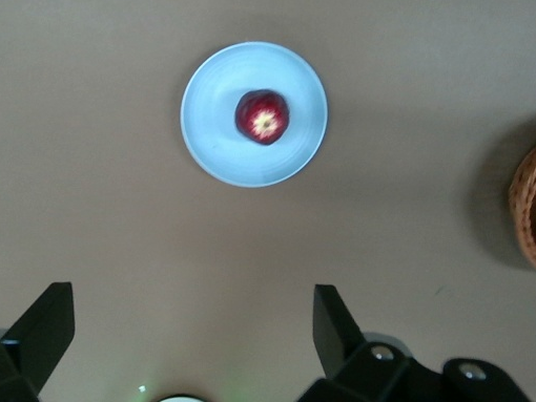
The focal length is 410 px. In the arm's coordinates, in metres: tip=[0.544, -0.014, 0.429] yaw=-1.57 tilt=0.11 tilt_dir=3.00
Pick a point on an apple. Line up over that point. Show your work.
Apple: pixel (262, 118)
Spot straight below the gripper: (216, 138)
Offset right in the picture ≈ 0.059 m
Offset up in the picture ≈ 0.037 m
Picture right, in the arm's axes = (cos(yaw), sin(yaw)) = (cos(-1.57), sin(-1.57)) = (0.001, -1.000)
Picture up, in the arm's axes = (-sin(yaw), cos(yaw)) = (1.000, 0.001)
Move = offset right · picture right + offset up · picture up = 0.059 · (0.001, -1.000) + 0.037 · (1.000, 0.001) = (0.037, -0.059) m
Goal = tip + move = (0.544, -0.014) + (0.037, -0.059) = (0.581, -0.073) m
Distance to move = √(0.037² + (-0.059)²) = 0.070 m
Lined up before moving (within 0.02 m)? 0.070 ≥ 0.02, so no
